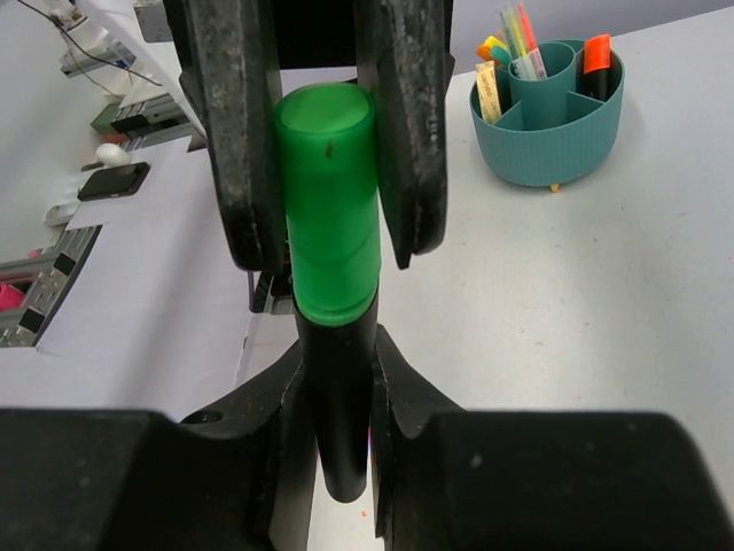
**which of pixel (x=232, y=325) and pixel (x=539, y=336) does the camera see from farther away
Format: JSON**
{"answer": "pixel (x=232, y=325)"}

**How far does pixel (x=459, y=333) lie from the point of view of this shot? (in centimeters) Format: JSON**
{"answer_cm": 44.4}

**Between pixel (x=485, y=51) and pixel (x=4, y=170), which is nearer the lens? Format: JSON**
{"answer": "pixel (x=485, y=51)"}

